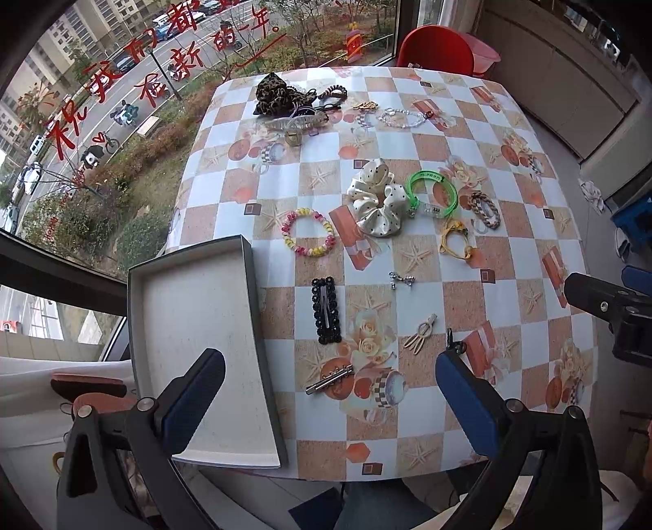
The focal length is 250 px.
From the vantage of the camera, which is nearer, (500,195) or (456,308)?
(456,308)

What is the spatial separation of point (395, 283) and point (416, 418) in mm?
176

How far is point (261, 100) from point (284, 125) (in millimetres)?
84

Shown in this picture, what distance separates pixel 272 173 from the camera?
1.189ft

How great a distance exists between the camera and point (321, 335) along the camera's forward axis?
0.30 metres

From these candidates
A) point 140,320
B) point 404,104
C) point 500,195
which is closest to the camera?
point 140,320

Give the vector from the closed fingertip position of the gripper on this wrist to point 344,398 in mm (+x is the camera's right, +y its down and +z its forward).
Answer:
(20, 110, 150)

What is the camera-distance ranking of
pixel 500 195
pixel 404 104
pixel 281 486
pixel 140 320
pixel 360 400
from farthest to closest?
pixel 281 486
pixel 404 104
pixel 500 195
pixel 140 320
pixel 360 400

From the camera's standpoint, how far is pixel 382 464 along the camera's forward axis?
25.3cm

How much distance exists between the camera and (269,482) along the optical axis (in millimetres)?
719

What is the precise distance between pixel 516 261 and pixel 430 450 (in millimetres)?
296

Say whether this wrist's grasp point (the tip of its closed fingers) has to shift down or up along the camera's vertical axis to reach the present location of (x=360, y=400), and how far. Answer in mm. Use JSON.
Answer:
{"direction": "down", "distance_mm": 112}

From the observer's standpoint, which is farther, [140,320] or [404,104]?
[404,104]

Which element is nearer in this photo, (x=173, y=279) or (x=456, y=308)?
(x=456, y=308)

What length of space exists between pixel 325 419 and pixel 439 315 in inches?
7.59

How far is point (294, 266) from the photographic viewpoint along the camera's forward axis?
0.32 m

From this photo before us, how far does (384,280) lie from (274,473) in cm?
30.1

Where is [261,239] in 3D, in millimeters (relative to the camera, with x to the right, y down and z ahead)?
(-93, -54, 336)

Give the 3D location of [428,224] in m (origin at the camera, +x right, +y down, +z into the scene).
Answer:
(0.138, -0.075, 0.325)

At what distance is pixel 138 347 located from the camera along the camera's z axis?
283 millimetres

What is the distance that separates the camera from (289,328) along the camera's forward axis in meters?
0.31

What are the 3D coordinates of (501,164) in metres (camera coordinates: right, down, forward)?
(0.315, -0.209, 0.343)

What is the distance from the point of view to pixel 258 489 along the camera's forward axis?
2.333ft

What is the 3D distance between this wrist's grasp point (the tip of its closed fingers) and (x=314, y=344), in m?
0.18

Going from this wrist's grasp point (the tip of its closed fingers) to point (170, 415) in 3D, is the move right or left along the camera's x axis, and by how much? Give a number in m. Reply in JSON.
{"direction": "left", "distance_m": 0.051}

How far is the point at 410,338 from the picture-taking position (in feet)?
0.95

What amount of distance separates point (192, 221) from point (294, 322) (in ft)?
0.76
